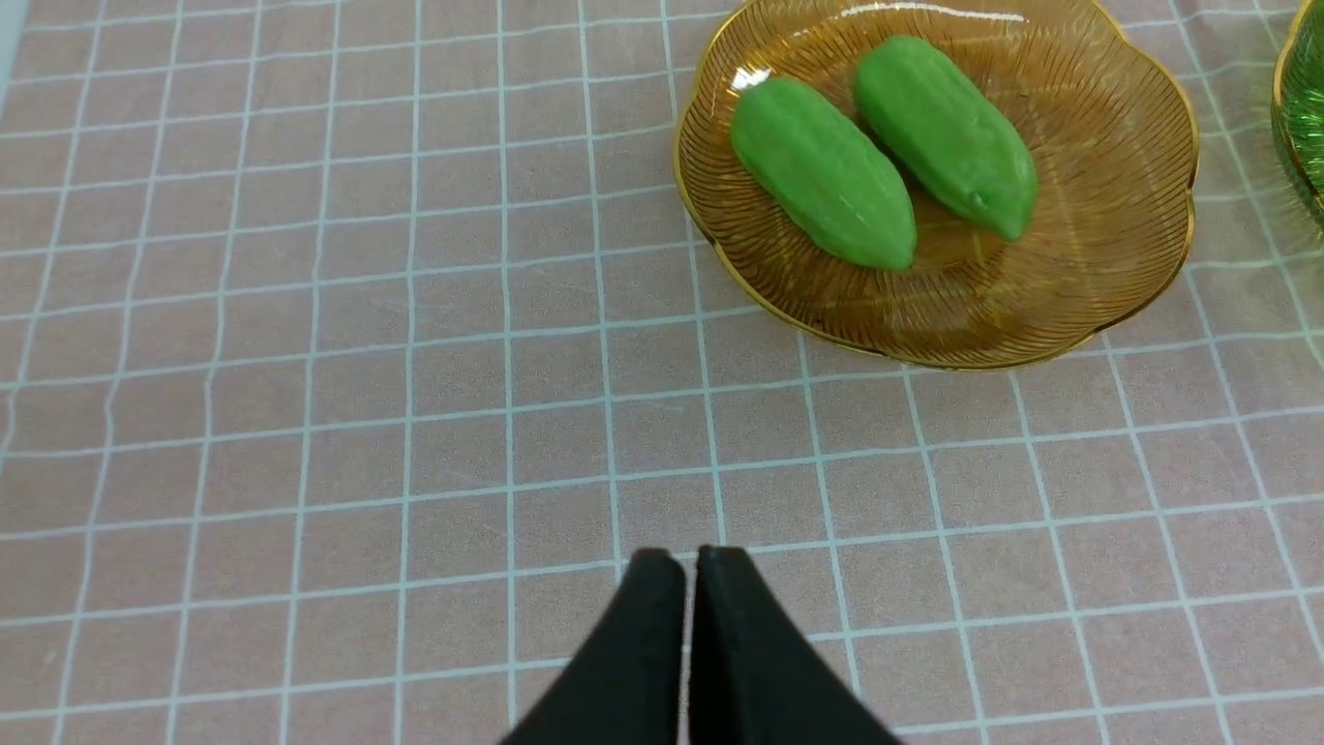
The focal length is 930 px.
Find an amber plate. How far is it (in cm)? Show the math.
Pixel: (995, 303)
Edge pixels: (678, 184), (1192, 184)
Size in the image = 1192 - 678 = 514 px
Real size: about 24.1 cm
Depth = focal length * real size / size in the image = 930 * 24.1 / 514 = 43.6 cm
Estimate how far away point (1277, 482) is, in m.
0.41
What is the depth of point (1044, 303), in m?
0.45
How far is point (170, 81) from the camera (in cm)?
53.5
